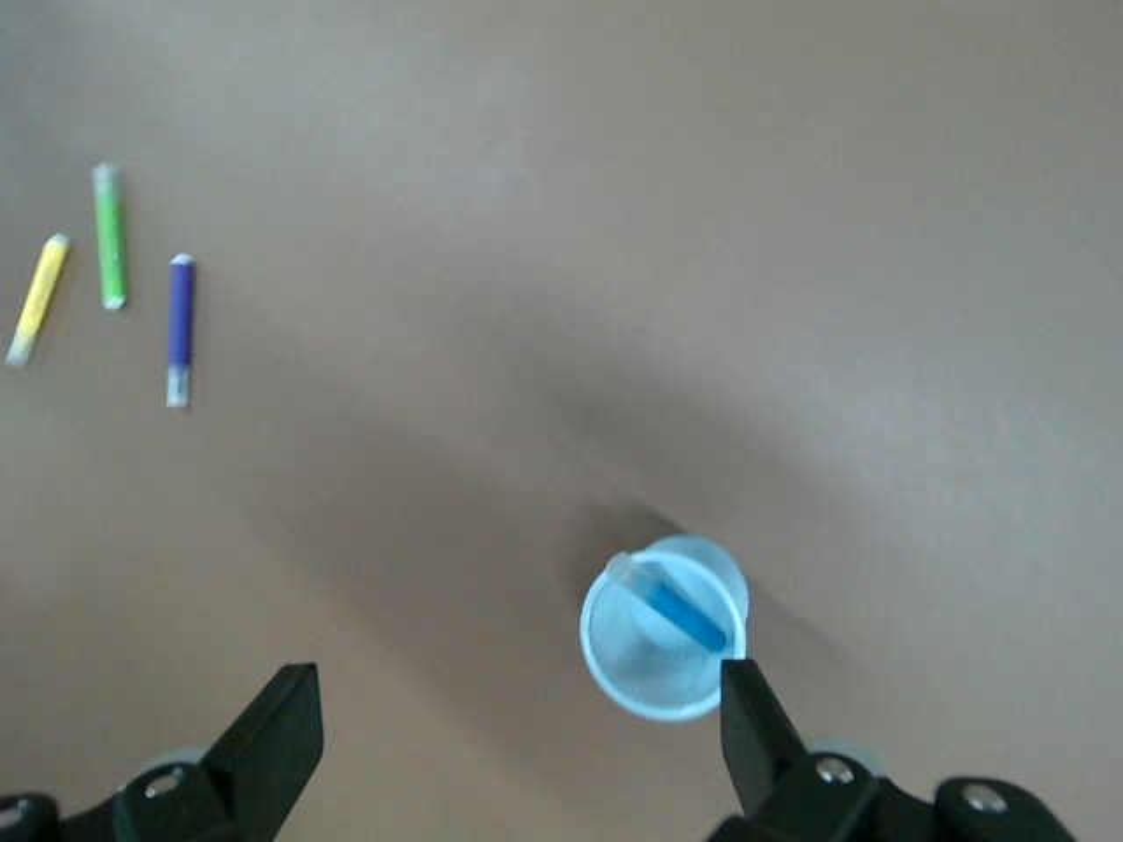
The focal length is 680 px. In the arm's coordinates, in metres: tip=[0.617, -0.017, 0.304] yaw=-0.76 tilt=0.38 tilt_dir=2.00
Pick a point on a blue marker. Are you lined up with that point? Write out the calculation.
Blue marker: pixel (676, 609)
Where the gripper would land: (703, 521)
Offset right in the picture ≈ -0.008 m
Offset up in the picture ≈ -0.045 m
Picture right, in the arm's axes = (cos(yaw), sin(yaw)) = (cos(-0.76), sin(-0.76)) = (0.725, -0.689)
Picture up, in the arm's axes = (-sin(yaw), cos(yaw)) = (0.689, 0.725)
Move = offset right * picture right + offset up * picture up = -0.008 * (0.725, -0.689) + (-0.045) * (0.689, 0.725) = (-0.037, -0.027) m
Target = tip + move = (0.617, -0.017) + (-0.037, -0.027) = (0.580, -0.044) m
Length of the move = sqrt((-0.037)^2 + (-0.027)^2) = 0.046 m
Lined up (within 0.02 m)? 0.046 >= 0.02, so no
